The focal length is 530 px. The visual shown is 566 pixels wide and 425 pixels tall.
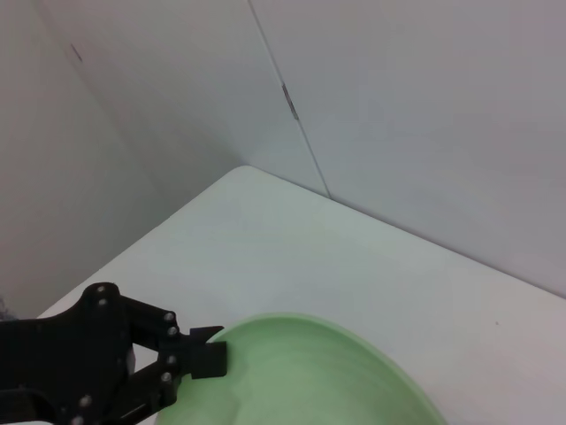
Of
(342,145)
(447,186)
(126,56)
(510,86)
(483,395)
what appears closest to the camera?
(510,86)

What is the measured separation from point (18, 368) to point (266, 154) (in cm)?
55.8

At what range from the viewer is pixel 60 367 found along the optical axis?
0.714 ft

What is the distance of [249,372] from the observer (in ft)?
0.859

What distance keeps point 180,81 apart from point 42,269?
0.840 m

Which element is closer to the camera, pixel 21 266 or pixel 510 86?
pixel 510 86

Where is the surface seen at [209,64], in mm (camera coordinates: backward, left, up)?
(-696, 103, 193)

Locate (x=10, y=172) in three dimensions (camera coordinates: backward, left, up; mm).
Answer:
(-1285, 662, 99)

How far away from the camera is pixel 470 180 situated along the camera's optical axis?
450mm

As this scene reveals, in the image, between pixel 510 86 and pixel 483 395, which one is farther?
pixel 483 395

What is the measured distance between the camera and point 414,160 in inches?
19.39

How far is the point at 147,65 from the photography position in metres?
0.883

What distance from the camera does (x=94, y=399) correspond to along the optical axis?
0.210 m

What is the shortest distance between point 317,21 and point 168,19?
1.017 ft

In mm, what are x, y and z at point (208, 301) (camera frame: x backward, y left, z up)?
(-618, 93, -101)

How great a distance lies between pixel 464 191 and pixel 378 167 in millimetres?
105

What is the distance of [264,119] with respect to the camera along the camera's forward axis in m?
0.678

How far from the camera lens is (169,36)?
2.422ft

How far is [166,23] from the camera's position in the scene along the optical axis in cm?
71.4

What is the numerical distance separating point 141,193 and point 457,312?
1188mm

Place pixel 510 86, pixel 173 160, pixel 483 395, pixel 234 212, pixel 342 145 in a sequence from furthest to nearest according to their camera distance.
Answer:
pixel 173 160 → pixel 234 212 → pixel 342 145 → pixel 483 395 → pixel 510 86

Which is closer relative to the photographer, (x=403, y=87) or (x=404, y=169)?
(x=403, y=87)

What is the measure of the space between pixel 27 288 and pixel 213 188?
0.846 metres
